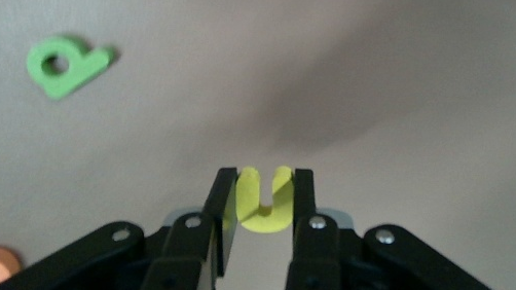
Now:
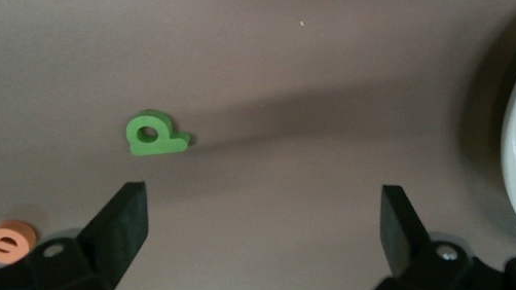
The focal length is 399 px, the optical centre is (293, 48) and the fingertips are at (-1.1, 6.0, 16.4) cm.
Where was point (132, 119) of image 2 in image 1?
[29, 51]
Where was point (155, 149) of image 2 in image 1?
[74, 80]
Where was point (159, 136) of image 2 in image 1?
[71, 61]
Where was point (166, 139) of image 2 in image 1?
[80, 61]
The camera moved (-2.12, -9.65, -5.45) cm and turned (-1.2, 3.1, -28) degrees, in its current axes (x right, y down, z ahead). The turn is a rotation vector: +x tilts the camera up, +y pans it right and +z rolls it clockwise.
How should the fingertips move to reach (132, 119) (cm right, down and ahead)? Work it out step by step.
Match in image 1: (29, 51)
Lens distortion: small
With the camera's turn undone = (29, 51) rotated by (1.2, -3.1, 28) degrees = (30, -92)
Disparity in y = -92 - 119 = -211 px
Pixels from centre = -92 - 48 = -140 px
Depth = (focal length * move down - pixels from centre * move ahead) / disparity = (399 * (-9.65) - (-140) * (-5.45)) / (-211) = (-3850.35 - 763) / (-211) = -4613.35 / (-211) = 21.9 cm
Right of the camera = (x - centre x) * depth / focal length = (132 - 293) * 21.9 / 399 = -8.8 cm
Down from the camera = (y - centre y) * depth / focal length = (119 - 48) * 21.9 / 399 = 3.9 cm
Offset = (right, down, depth) - fingertips = (-8.8, 3.9, 21.9) - (-1.1, 6.0, 16.4) = (-7.7, -2.1, 5.5) cm
Between the fingers? no
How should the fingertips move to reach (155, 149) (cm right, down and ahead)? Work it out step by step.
Match in image 1: (74, 80)
Lens distortion: small
With the camera's turn undone = (74, 80) rotated by (1.2, -3.1, 28) degrees = (59, -43)
Disparity in y = -43 - 149 = -192 px
Pixels from centre = -43 - 48 = -91 px
Depth = (focal length * move down - pixels from centre * move ahead) / disparity = (399 * (-9.65) - (-91) * (-5.45)) / (-192) = (-3850.35 - 495.95) / (-192) = -4346.3 / (-192) = 22.6 cm
Right of the camera = (x - centre x) * depth / focal length = (155 - 293) * 22.6 / 399 = -7.8 cm
Down from the camera = (y - centre y) * depth / focal length = (149 - 48) * 22.6 / 399 = 5.7 cm
Offset = (right, down, depth) - fingertips = (-7.8, 5.7, 22.6) - (-1.1, 6.0, 16.4) = (-6.7, -0.3, 6.2) cm
Between the fingers? no
